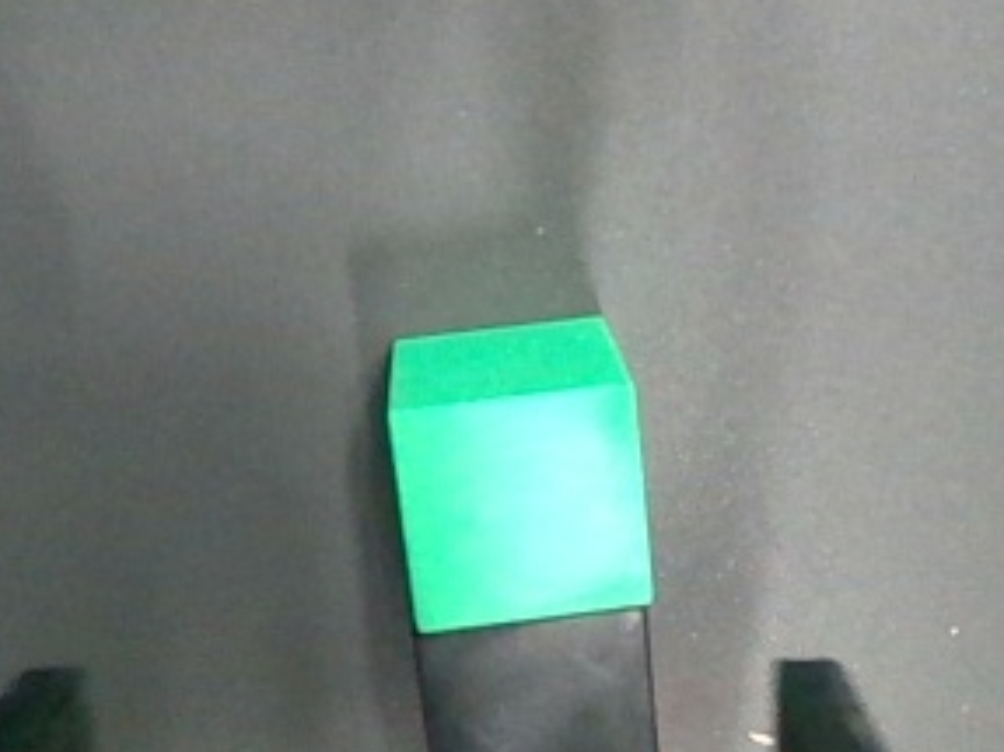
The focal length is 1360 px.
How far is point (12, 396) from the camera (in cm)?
22.2
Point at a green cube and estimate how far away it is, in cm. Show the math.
Position in the image: (515, 431)
Edge pixels: (399, 488), (639, 458)
Apparent size = sqrt((639 - 399)^2 + (488 - 458)^2) = 242 px
Physical size: about 3.3 cm
Distance from the camera = focal length * physical size / apparent size = 1360 * 3.3 / 242 = 18.5 cm
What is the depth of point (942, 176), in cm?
22.7
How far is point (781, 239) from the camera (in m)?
0.227
